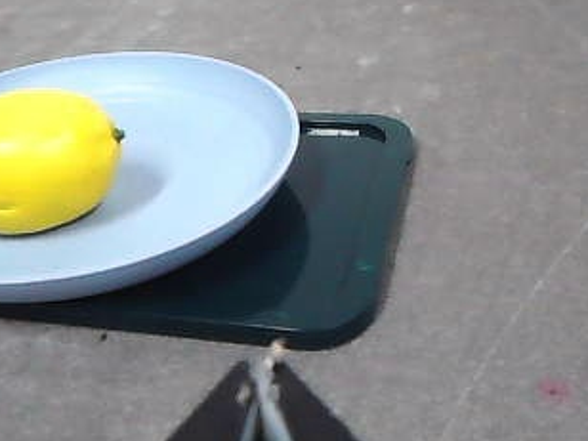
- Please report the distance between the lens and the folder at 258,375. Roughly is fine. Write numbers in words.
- Not in the image
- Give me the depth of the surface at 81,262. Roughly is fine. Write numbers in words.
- Thirteen inches
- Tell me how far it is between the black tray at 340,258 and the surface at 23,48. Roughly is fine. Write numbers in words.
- Twelve inches
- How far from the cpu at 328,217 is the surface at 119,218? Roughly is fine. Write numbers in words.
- Not visible
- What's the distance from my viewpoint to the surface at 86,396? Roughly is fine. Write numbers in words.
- Twelve inches
